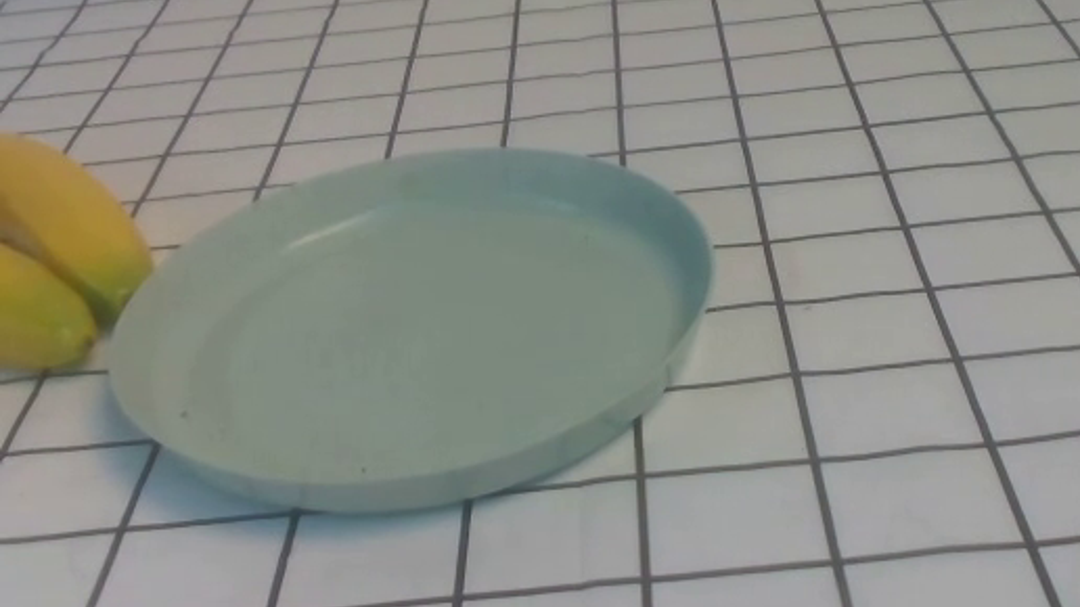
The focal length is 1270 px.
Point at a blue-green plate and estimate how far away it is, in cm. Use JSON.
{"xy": [421, 323], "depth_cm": 44.3}
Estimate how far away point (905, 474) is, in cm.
36.5
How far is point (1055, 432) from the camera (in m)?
0.37
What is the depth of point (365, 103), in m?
0.62
